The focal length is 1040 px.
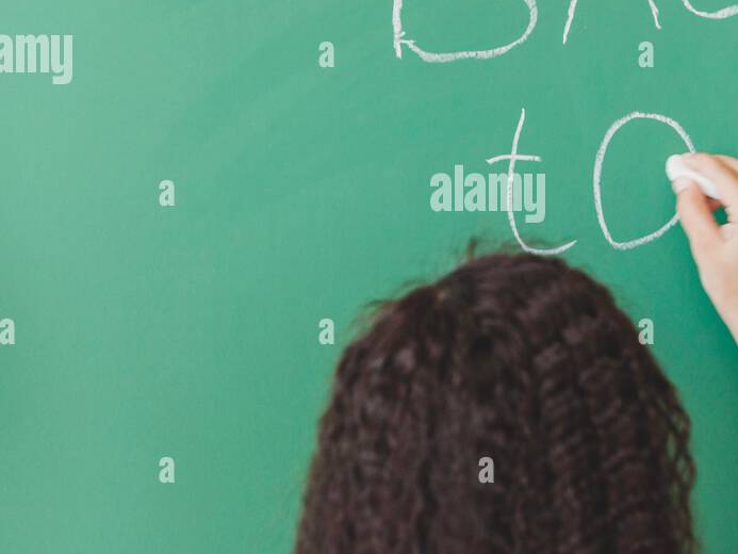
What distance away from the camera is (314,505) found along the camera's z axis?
0.68 metres

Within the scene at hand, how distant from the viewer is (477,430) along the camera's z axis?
23.6 inches

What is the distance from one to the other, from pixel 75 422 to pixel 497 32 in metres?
0.46

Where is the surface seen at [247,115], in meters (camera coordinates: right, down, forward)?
(-0.10, -0.13, 0.85)

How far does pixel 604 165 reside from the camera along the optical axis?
0.83 m

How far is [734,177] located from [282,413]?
41 cm

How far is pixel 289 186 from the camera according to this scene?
2.79 ft

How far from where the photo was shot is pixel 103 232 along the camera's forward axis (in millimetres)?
860

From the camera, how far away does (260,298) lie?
852 millimetres

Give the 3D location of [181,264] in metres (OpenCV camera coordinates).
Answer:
(-0.15, -0.01, 0.86)

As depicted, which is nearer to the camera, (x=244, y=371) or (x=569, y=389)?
(x=569, y=389)

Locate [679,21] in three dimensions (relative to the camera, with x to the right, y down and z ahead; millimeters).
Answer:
(253, -208, 818)

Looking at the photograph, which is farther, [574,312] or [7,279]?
[7,279]

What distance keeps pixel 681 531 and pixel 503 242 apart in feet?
0.90

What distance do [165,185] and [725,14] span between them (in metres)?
0.48

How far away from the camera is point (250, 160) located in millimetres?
850

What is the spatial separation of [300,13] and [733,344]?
0.44 meters

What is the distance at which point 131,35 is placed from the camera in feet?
2.80

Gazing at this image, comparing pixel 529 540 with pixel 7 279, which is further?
pixel 7 279

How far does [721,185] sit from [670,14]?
15cm

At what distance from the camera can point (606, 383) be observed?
621 mm
